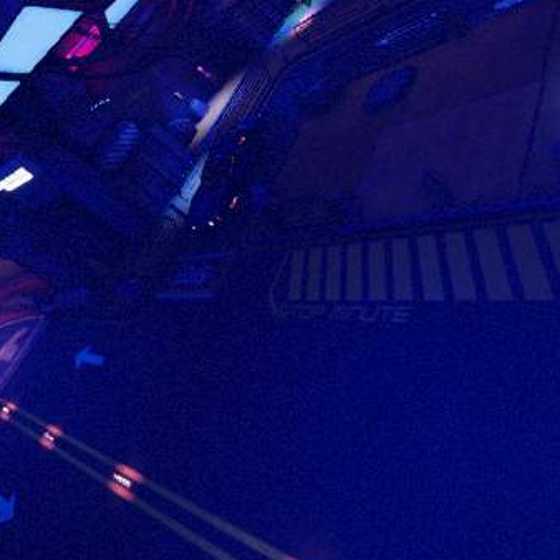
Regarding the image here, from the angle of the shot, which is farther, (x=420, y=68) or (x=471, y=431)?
(x=420, y=68)

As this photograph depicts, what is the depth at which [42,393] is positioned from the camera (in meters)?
23.5

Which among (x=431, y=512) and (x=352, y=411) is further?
(x=352, y=411)

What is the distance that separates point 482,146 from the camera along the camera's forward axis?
41.5ft

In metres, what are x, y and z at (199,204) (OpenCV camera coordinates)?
(-3.15, -3.03, 20.42)

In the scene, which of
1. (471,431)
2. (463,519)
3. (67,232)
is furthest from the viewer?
(67,232)

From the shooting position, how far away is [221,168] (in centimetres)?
2022

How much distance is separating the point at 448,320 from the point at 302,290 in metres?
4.79

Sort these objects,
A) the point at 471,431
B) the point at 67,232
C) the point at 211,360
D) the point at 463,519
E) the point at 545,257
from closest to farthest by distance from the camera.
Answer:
1. the point at 463,519
2. the point at 471,431
3. the point at 545,257
4. the point at 211,360
5. the point at 67,232

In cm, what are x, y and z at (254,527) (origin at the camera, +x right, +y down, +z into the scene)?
(-54, 487, 1159)

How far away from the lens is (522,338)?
9.65 meters

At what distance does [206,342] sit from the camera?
16736mm

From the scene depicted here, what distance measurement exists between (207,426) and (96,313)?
38.0 feet

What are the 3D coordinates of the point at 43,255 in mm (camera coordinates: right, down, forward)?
(-10925, -1233, 24418)

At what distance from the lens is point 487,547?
8.41 meters

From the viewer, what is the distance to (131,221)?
24.6 meters

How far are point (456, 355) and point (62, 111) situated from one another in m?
20.6

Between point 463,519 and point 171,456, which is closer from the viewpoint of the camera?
point 463,519

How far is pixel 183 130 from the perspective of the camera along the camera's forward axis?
94.3 ft

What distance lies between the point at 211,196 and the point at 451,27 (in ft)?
33.4

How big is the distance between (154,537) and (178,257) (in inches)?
430

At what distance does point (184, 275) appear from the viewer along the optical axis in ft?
67.0

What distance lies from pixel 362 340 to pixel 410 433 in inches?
100
